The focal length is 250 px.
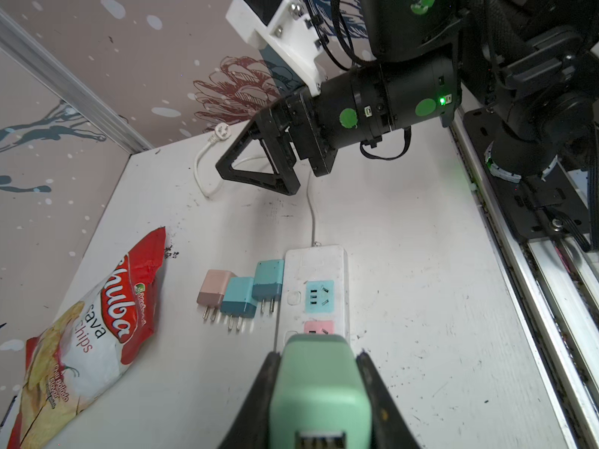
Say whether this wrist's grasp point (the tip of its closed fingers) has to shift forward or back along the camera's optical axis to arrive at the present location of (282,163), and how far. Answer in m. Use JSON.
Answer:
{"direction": "forward", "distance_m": 0.103}

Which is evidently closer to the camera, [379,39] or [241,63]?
[379,39]

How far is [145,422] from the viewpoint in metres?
0.333

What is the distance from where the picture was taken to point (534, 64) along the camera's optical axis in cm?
15.0

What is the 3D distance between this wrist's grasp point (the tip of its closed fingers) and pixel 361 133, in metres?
0.175

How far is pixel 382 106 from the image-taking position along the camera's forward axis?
0.639 feet

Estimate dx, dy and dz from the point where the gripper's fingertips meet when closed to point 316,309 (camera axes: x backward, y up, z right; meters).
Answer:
(-0.190, -0.040, 0.014)

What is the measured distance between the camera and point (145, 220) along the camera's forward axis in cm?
52.7

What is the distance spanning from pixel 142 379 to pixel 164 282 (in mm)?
128

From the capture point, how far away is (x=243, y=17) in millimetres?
194

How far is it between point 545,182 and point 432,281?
16.7 centimetres

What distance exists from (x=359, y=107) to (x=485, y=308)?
0.229 m

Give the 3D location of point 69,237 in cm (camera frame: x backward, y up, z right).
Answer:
(-55.9, -2.3, -47.3)

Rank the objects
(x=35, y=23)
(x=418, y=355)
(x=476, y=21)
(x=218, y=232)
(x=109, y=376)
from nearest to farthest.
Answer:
1. (x=476, y=21)
2. (x=418, y=355)
3. (x=109, y=376)
4. (x=218, y=232)
5. (x=35, y=23)

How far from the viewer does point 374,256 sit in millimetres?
319

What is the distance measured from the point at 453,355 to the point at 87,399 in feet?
1.455

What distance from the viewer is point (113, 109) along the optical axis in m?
0.637

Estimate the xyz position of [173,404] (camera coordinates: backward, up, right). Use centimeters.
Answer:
(-33.0, -20.9, -15.4)

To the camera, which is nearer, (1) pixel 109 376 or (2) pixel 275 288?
(2) pixel 275 288

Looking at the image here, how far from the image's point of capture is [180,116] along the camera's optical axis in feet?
2.089

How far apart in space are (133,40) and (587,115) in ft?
2.186

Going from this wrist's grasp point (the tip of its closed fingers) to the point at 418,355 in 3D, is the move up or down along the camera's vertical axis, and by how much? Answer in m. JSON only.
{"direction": "down", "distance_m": 0.077}

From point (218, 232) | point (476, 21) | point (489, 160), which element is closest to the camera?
point (476, 21)

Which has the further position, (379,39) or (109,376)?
(109,376)

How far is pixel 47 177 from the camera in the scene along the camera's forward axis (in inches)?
21.33

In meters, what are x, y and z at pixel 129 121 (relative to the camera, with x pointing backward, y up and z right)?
(-0.661, 0.243, -0.421)

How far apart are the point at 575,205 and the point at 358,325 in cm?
26.2
